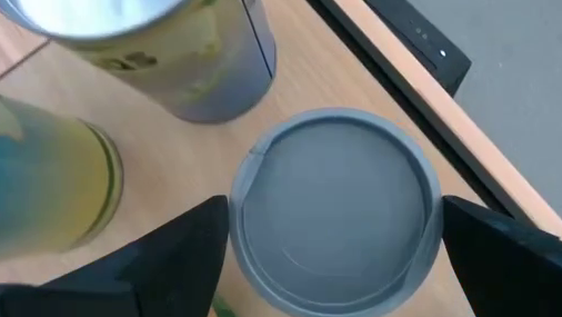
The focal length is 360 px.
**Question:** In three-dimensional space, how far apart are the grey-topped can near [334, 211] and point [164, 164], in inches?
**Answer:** Roughly 4.1 in.

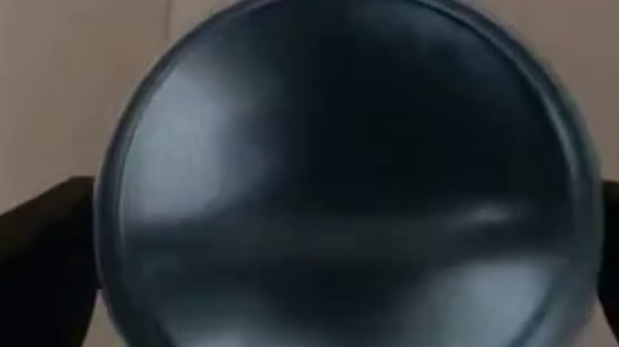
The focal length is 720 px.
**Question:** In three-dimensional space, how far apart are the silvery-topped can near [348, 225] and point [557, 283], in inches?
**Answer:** Roughly 1.1 in.

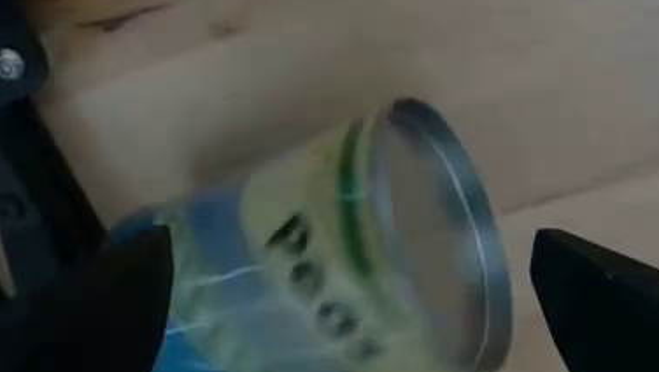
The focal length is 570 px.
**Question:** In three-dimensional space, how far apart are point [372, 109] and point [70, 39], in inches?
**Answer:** Roughly 4.2 in.

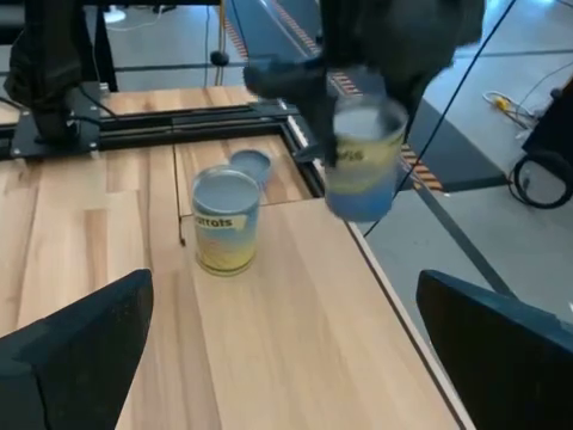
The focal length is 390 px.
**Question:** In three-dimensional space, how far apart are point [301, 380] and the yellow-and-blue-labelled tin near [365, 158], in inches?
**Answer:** Roughly 8.0 in.

